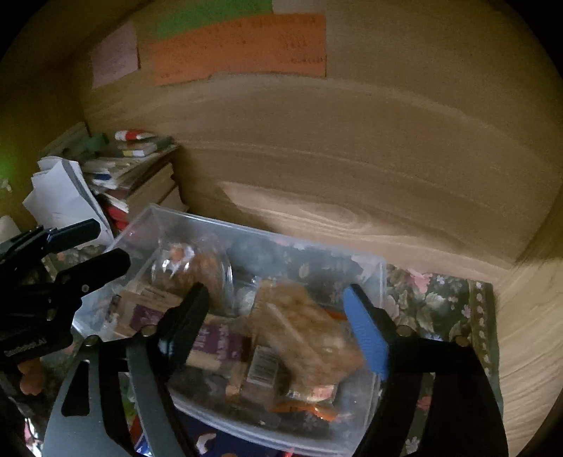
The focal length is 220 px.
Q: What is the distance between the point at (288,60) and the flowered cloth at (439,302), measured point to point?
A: 0.304 m
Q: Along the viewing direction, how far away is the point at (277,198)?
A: 0.259 m
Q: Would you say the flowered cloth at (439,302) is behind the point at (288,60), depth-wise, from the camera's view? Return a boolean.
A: true
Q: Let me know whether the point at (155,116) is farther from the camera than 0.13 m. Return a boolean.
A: true
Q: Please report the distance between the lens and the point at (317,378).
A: 0.139 m
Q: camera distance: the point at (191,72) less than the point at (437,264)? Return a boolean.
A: true
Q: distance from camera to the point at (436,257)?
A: 0.221 m
